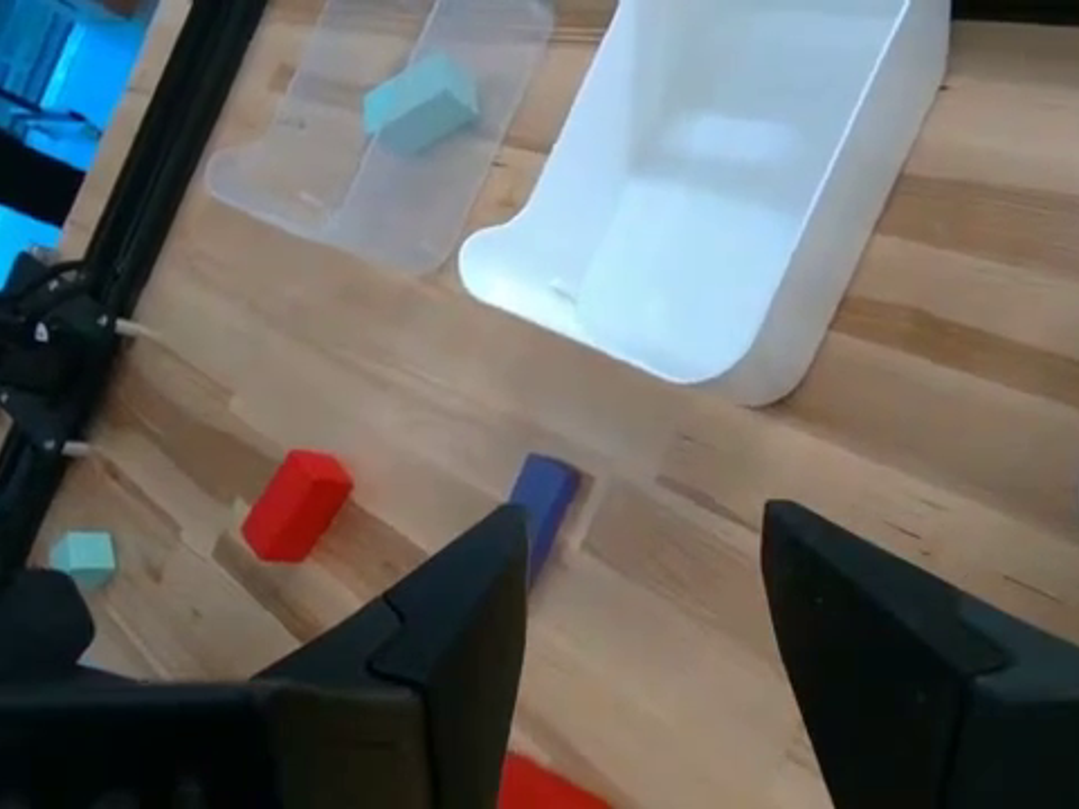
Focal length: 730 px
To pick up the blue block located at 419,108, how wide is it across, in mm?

42

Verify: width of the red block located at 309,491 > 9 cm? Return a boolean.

False

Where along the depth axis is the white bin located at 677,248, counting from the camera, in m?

0.345

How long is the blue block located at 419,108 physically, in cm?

6.7

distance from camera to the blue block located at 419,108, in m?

0.407

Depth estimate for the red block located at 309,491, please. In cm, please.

40.3

